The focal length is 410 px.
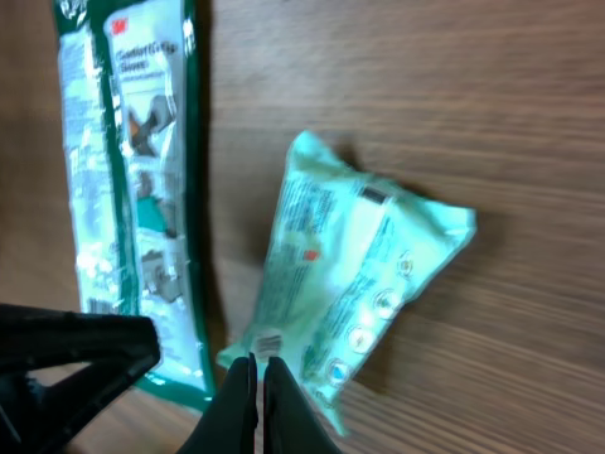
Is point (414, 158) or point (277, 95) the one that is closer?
point (414, 158)

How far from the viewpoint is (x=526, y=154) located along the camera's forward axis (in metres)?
0.16

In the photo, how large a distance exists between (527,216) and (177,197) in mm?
173

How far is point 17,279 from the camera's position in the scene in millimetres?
395

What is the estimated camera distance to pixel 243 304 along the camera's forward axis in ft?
0.80

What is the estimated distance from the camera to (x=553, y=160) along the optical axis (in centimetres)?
15.6

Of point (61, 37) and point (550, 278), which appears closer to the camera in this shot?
point (550, 278)

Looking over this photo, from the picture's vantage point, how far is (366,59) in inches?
7.11

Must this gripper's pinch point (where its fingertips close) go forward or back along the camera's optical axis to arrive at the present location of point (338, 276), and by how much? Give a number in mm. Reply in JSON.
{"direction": "forward", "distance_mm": 77}

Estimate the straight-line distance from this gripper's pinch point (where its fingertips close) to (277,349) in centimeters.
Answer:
9.1

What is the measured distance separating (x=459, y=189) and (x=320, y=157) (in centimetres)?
5.8

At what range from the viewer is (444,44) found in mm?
165

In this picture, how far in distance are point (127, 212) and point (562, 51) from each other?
0.24 meters

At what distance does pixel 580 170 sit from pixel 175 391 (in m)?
0.26

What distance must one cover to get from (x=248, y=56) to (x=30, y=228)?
0.29 meters

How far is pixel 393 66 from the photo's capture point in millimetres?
176

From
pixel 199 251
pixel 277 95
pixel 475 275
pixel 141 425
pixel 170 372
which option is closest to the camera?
pixel 475 275

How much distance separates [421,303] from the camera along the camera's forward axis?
0.19 m

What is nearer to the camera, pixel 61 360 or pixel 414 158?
pixel 61 360

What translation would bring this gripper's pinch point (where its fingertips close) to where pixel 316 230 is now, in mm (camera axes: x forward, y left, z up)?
(77, -16, 33)

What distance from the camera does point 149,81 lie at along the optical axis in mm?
226

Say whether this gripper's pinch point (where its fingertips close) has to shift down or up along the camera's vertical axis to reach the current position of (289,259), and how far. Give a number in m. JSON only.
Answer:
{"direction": "up", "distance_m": 0.021}

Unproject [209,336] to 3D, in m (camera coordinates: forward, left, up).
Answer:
(0.264, 0.061, -0.072)

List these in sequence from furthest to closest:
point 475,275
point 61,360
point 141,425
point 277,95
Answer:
point 141,425 > point 277,95 > point 475,275 > point 61,360

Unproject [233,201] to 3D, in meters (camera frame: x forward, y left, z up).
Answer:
(0.232, 0.040, 0.015)

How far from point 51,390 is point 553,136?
231 millimetres

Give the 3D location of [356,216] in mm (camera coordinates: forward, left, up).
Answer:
(163, -21, 4)
